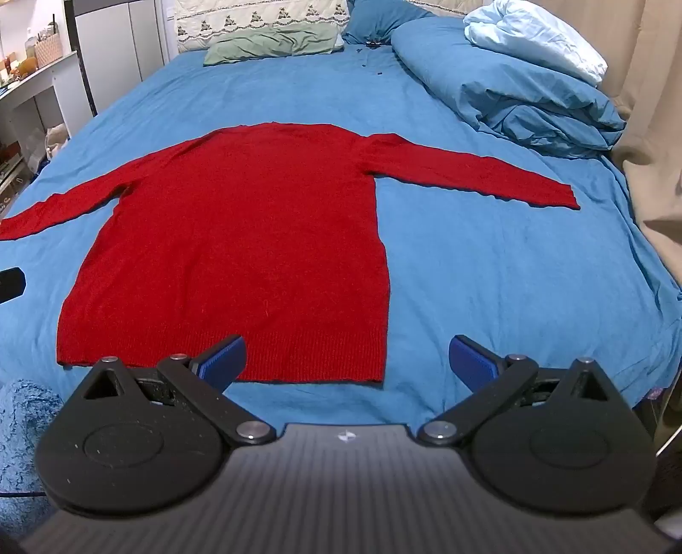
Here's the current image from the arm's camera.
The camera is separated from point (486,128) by 613 millimetres.
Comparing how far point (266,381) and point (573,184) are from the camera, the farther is point (573,184).
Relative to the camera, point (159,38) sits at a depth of 1212 millimetres.
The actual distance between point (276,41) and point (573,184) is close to 1323 millimetres.
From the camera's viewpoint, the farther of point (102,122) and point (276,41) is point (276,41).
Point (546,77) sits 498 millimetres from the camera.
